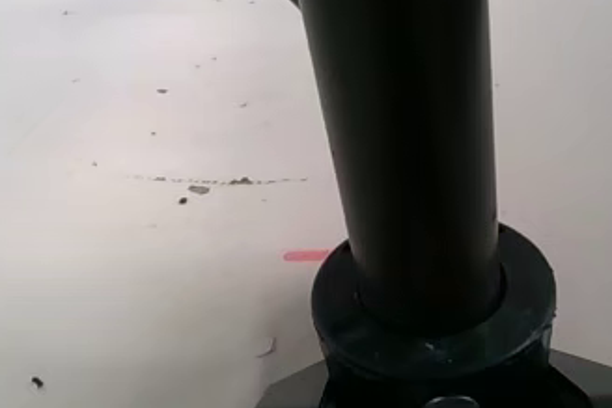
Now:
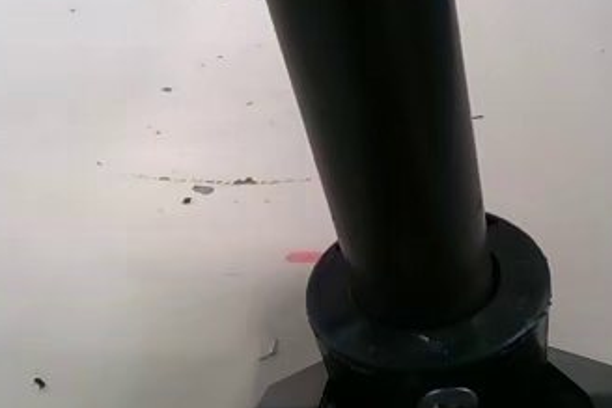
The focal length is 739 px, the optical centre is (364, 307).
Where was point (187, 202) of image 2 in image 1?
[183, 202]
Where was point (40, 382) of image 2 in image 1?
[37, 382]
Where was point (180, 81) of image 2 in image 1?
[174, 82]
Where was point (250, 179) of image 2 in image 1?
[246, 179]
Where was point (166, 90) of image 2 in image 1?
[161, 91]
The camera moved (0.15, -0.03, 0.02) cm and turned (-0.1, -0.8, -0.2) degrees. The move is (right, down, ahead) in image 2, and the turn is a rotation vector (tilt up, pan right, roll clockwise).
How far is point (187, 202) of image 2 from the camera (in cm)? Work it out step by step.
In image 1: (183, 202)
Lens distortion: small
Corrected for the turn = (183, 202) rotated by (0.1, 0.8, 0.2) degrees = (194, 200)
Shift in x = 194 - 187 = 7 px, too small to triangulate
Estimated depth ~ 13.7 cm
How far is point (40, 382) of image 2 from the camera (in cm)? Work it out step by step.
In image 1: (37, 382)
Lens distortion: small
Corrected for the turn = (37, 382) rotated by (0.1, 0.8, 0.2) degrees = (49, 379)
Shift in x = 49 - 40 = 9 px, too small to triangulate
Estimated depth ~ 11.3 cm
